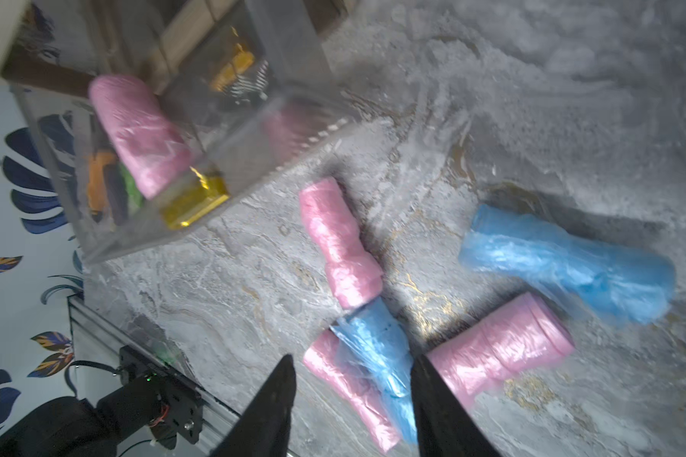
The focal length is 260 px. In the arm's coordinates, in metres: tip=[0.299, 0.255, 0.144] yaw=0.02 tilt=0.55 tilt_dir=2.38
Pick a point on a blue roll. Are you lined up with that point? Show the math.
Blue roll: pixel (373, 344)
Where the gripper would land: (419, 276)
Gap right in the picture ≈ -0.028 m
Gap up in the picture ≈ -0.046 m
Picture right, in the arm's axes = (cos(yaw), sin(yaw)) = (cos(0.02), sin(0.02)) = (1.000, 0.020)
Picture up, in the arm's axes = (-sin(yaw), cos(yaw)) = (-0.020, 1.000)
Move = gap right · picture right + gap up · picture up = -0.028 · (1.000, 0.020) + (-0.046) · (-0.020, 1.000) = (-0.027, -0.047) m
Target = tip + move = (0.299, 0.255) + (-0.027, -0.047) = (0.272, 0.208) m
Length of the move = √((-0.027)² + (-0.047)²) = 0.054 m
Lined up (within 0.02 m)? 0.054 ≥ 0.02, so no
